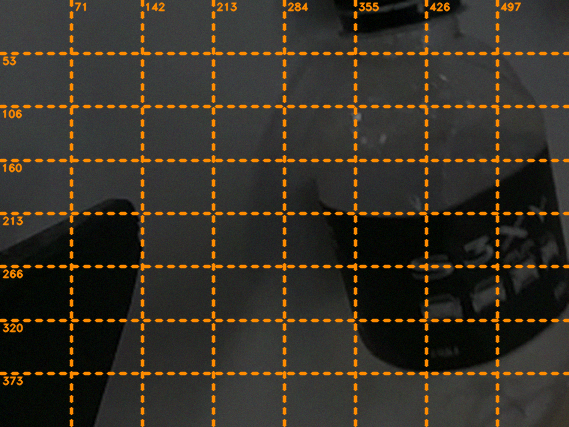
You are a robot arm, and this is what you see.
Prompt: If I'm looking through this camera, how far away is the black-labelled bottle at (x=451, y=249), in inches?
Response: The camera is 7.4 inches from the black-labelled bottle at (x=451, y=249).

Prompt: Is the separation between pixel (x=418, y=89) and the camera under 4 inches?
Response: no

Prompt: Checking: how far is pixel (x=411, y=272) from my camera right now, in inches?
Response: That's 7.6 inches.

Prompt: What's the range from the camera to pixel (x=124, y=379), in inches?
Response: I'd estimate 9.2 inches.

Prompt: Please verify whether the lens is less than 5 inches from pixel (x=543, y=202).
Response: no

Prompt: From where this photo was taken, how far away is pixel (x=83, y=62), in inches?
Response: I'd estimate 7.8 inches.

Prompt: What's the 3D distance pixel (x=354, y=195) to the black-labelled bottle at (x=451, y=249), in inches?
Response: Roughly 1.1 inches in a straight line.

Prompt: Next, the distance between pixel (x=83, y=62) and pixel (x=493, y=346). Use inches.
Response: About 4.7 inches.

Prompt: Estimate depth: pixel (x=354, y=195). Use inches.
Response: Depth: 7.8 inches.

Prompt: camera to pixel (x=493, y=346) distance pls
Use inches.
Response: The camera is 7.7 inches from pixel (x=493, y=346).

